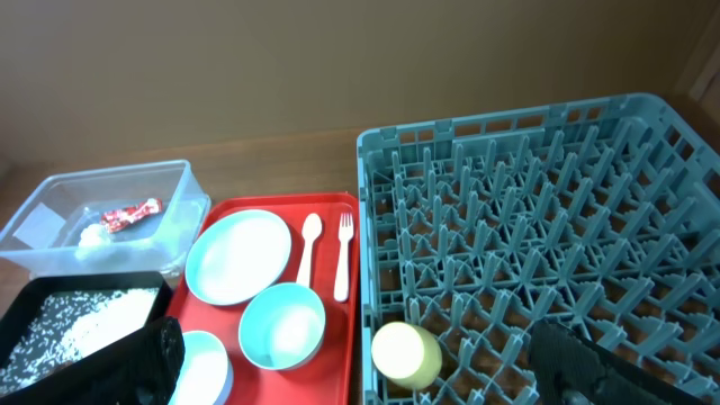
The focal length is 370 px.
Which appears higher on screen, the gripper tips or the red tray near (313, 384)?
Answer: the gripper tips
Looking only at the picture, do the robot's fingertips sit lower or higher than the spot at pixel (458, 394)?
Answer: higher
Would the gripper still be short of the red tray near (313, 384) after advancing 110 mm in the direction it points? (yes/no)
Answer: yes
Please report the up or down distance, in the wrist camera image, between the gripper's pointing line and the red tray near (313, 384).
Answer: 341 mm down
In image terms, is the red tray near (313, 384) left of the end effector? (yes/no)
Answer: yes
